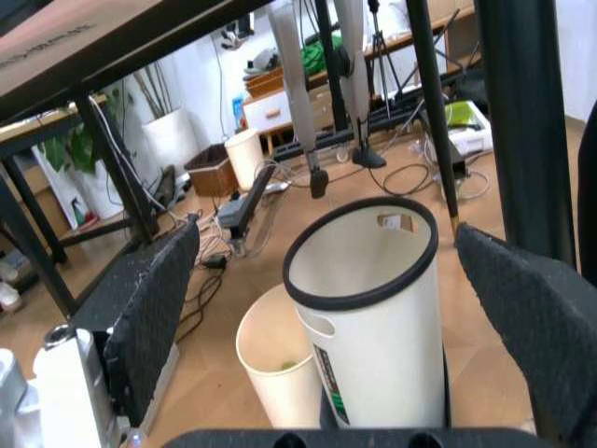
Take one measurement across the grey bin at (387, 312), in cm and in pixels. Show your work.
Physical size ≈ 17.8 cm
Opposite edges: (301, 319), (439, 309)
Size in the image = sqrt((439 - 301)^2 + (319 - 309)^2) = 138 px
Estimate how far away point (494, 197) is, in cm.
115.8
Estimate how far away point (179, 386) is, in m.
1.006
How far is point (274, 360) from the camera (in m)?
0.765
